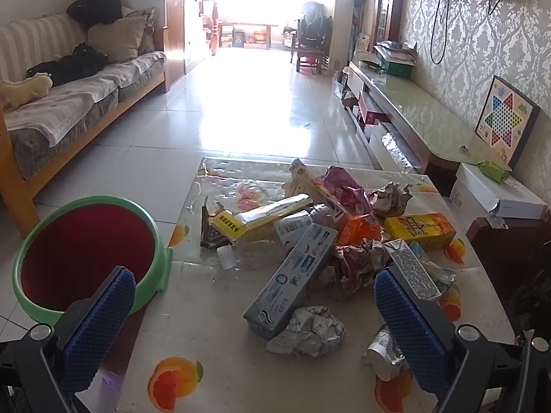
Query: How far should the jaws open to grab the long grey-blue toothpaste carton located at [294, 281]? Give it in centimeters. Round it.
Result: 4
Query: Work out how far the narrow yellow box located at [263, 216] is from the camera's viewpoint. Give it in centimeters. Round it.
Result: 42
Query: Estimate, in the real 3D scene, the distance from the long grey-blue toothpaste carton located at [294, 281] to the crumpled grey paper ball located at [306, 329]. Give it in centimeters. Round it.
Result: 6
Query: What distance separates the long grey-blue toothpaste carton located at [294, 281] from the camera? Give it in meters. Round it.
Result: 0.32
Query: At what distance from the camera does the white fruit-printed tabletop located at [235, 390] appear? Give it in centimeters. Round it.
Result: 26
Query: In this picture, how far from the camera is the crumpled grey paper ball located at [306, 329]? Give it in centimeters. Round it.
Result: 29
